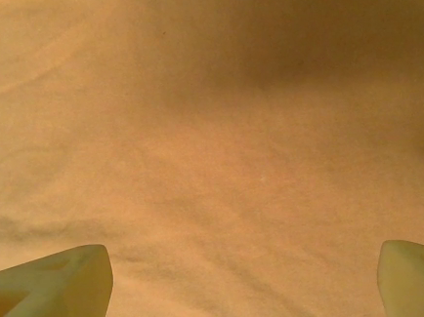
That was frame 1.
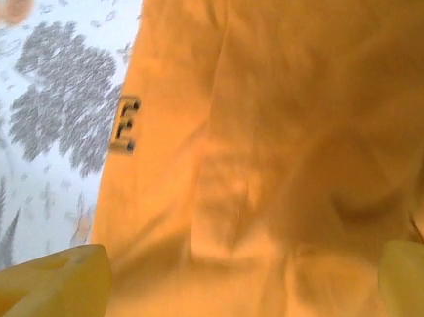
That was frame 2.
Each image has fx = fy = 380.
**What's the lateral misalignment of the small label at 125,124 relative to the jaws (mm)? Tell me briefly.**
Something like 55 mm left.

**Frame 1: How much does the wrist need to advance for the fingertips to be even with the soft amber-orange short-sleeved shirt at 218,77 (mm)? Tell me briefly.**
69 mm in the pointing direction.

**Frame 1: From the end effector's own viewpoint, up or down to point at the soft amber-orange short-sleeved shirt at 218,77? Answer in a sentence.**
Shift up, then it points at the soft amber-orange short-sleeved shirt at 218,77.

